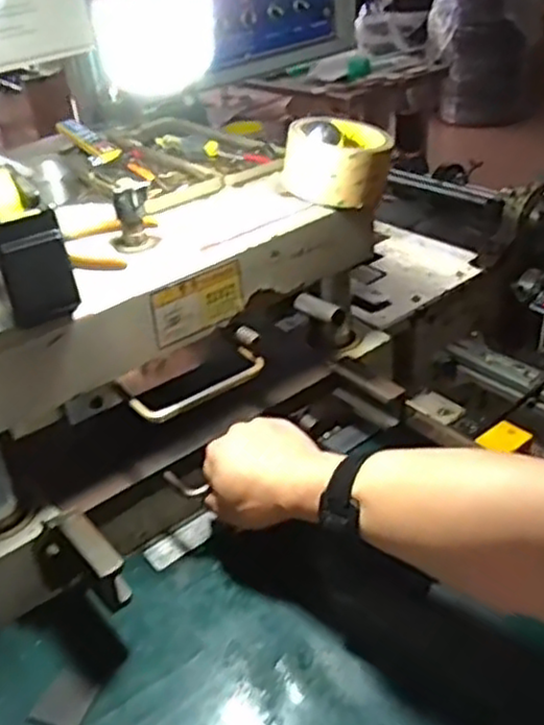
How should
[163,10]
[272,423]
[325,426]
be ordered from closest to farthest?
[163,10] < [272,423] < [325,426]

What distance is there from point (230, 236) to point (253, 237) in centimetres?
1.9

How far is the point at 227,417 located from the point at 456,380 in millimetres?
338

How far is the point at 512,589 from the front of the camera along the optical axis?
405mm

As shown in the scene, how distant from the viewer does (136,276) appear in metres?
0.564

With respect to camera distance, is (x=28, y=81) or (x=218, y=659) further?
(x=28, y=81)

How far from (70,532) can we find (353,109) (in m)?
2.493

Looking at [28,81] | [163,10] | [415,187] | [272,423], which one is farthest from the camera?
[28,81]

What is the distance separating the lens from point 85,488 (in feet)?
1.993

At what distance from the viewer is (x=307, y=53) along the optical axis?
1228mm

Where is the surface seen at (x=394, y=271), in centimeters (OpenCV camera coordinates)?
(14.5, -10.8, 89.1)

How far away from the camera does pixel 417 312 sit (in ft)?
2.604

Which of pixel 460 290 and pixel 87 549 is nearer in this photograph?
pixel 87 549

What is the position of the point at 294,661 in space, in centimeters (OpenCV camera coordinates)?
(1.6, 21.2, 53.8)

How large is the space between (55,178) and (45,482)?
28.9 centimetres

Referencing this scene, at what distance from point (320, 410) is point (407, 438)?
3.80 inches

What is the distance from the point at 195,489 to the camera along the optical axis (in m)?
0.605

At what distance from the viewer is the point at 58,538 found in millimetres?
560

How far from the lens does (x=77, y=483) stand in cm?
61.0

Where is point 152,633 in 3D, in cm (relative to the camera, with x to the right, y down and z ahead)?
(-9.0, 20.3, 56.5)

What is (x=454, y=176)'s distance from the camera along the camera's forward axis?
1.037m

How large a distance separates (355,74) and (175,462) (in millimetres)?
2375

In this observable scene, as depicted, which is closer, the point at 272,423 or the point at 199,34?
the point at 199,34
